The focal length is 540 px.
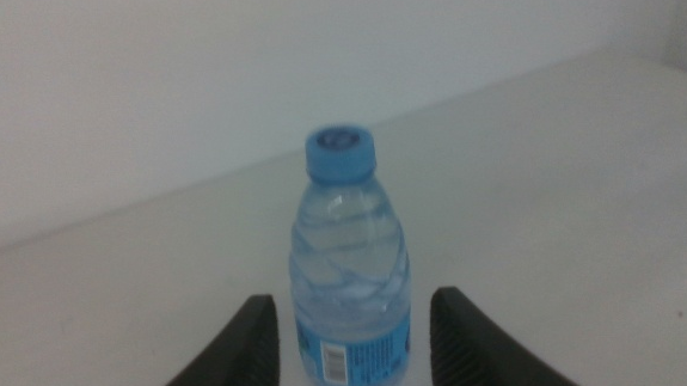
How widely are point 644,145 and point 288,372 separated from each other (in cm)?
44.3

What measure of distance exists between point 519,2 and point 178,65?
1.320 ft

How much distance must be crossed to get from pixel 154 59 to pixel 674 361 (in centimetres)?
43.6

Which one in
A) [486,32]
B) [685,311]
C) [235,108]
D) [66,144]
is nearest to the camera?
[685,311]

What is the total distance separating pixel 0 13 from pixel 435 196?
377 millimetres

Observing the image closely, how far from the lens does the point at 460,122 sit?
635 mm

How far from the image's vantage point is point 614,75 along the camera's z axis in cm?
72.4

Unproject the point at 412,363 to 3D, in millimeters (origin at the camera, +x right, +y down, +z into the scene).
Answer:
(44, 109, 346)

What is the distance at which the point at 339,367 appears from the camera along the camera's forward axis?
0.29 metres

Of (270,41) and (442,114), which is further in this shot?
(442,114)

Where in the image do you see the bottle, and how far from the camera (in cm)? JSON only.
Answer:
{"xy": [351, 289], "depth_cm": 26.3}

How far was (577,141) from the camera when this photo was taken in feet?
1.90

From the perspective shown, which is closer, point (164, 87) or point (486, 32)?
point (164, 87)

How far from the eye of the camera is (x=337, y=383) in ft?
0.97

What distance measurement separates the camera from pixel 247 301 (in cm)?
11.0

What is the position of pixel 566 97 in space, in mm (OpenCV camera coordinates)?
(278, -119, 678)

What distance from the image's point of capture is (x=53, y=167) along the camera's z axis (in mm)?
455

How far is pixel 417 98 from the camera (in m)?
0.62
